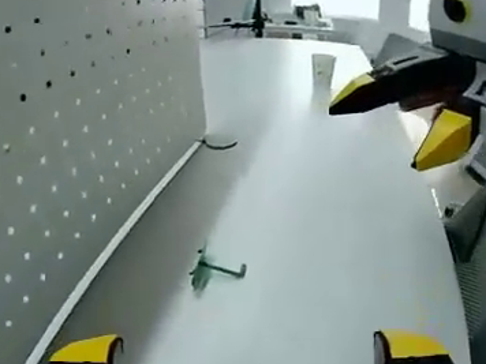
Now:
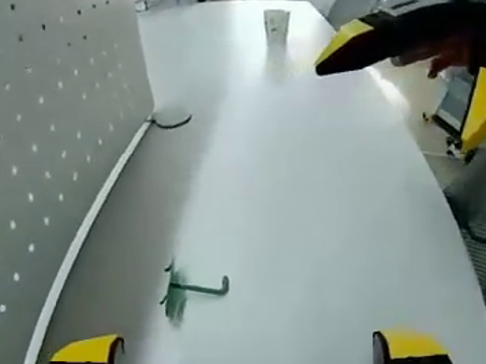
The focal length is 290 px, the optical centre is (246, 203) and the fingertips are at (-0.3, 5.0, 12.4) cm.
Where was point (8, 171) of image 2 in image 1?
[68, 171]
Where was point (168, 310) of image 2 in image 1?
[194, 282]
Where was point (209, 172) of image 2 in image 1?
[246, 187]
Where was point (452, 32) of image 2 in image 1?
[449, 82]
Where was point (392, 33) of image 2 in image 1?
[392, 84]
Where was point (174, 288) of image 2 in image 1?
[202, 266]
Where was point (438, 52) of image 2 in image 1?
[442, 99]
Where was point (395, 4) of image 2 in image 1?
[397, 60]
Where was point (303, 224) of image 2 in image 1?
[317, 234]
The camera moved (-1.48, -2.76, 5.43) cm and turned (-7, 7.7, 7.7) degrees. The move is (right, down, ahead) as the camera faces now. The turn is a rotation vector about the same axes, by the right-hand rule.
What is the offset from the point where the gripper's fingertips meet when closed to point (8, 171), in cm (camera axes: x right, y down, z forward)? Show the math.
Same point in image 1: (68, 171)
Lens distortion: too large to triangulate
Depth ≈ 14.2 cm
Right of the camera ≈ -15.6 cm
Down from the camera ≈ -2.1 cm
Offset = (right, down, depth) - fingertips = (-15.6, -2.1, 14.2) - (-0.3, 5.0, 12.4) = (-15.3, -7.1, 1.8) cm
Between the fingers? no
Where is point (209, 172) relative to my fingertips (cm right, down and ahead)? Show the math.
Same point in image 1: (246, 187)
Lens distortion: small
Corrected for the turn = (246, 187) rotated by (7, -7.7, -7.7) degrees = (202, 154)
Disparity in y = 154 - 172 = -18 px
Pixels from centre = 154 - 203 = -49 px
Depth = (focal length * move down - pixels from centre * move ahead) / disparity = (290 * (-2.76) - (-49) * 5.43) / (-18) = (-800.4 - (-266.07)) / (-18) = -534.33 / (-18) = 29.7 cm
Right of the camera = (x - centre x) * depth / focal length = (209 - 246) * 29.7 / 290 = -3.8 cm
Down from the camera = (y - centre y) * depth / focal length = (172 - 203) * 29.7 / 290 = -3.2 cm
Offset = (right, down, depth) - fingertips = (-3.8, -3.2, 29.7) - (-0.3, 5.0, 12.4) = (-3.5, -8.2, 17.3) cm
Between the fingers? no
